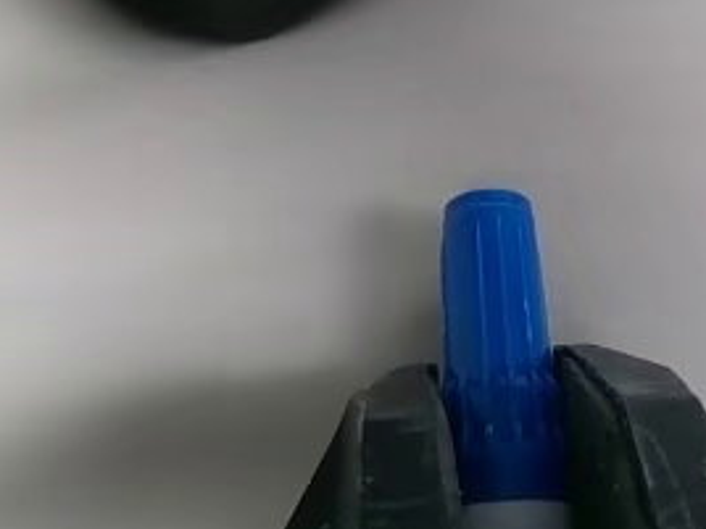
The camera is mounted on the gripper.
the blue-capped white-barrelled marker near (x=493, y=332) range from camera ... 0.10 metres
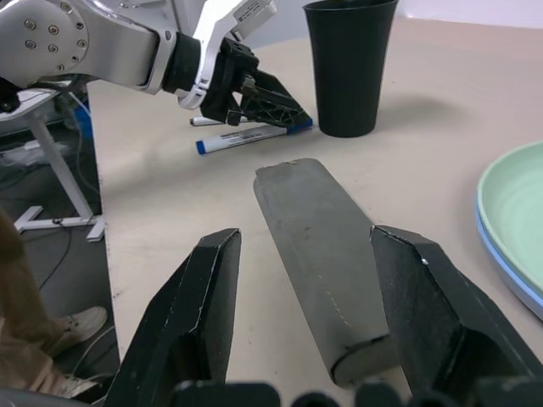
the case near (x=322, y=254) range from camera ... 0.17 metres
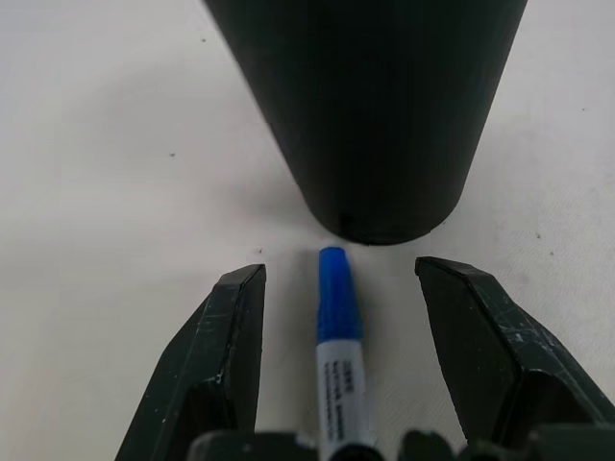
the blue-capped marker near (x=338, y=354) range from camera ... 0.10 metres
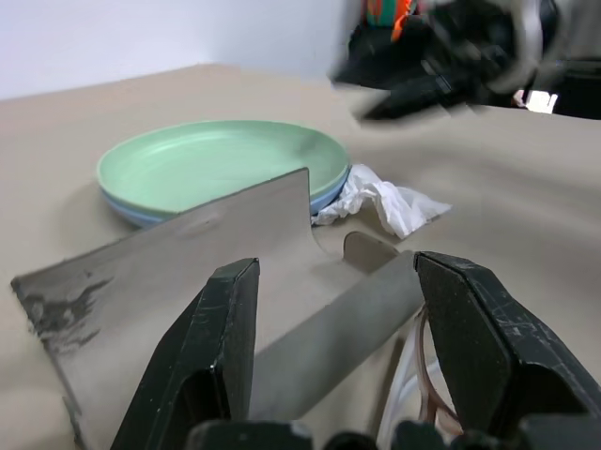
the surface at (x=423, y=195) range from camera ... 0.27 metres
